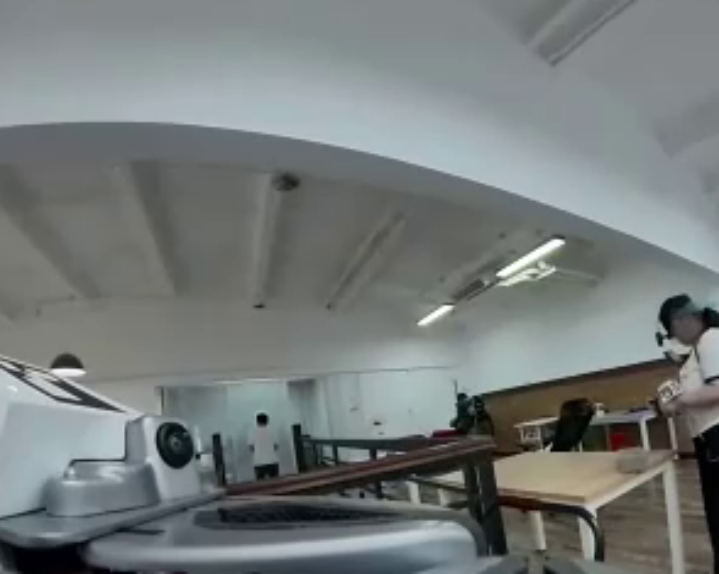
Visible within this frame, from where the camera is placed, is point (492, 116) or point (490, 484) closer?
point (490, 484)

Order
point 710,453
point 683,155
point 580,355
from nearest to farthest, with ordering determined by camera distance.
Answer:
1. point 710,453
2. point 683,155
3. point 580,355

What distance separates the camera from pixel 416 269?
19.764 feet

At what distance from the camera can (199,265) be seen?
5985 mm

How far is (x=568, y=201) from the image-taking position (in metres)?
1.865

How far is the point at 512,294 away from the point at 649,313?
8.858ft

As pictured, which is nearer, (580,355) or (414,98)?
(414,98)

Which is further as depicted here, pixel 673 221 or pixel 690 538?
pixel 673 221

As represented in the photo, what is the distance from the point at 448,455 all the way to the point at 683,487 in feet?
10.030

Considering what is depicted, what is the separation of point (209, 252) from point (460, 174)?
187.72 inches

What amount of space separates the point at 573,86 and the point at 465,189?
1.494 metres

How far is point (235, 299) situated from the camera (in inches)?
264.60

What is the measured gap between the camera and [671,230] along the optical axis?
229.1 cm

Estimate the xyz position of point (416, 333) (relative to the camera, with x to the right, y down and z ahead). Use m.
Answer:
(0.941, 0.774, 6.326)

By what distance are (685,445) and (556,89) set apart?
4.420 metres

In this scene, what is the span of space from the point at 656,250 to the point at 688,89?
1492 millimetres

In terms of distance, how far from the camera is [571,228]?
2019mm

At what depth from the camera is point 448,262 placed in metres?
5.780

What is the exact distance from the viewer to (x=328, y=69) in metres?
1.588

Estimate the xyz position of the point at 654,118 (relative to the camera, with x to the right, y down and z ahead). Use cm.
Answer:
(240.3, -172.6, 256.9)

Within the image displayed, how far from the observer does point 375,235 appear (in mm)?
4878

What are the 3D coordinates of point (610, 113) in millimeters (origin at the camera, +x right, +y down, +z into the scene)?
(1766, -1492, 2396)

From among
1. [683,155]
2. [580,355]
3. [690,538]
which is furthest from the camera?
[580,355]
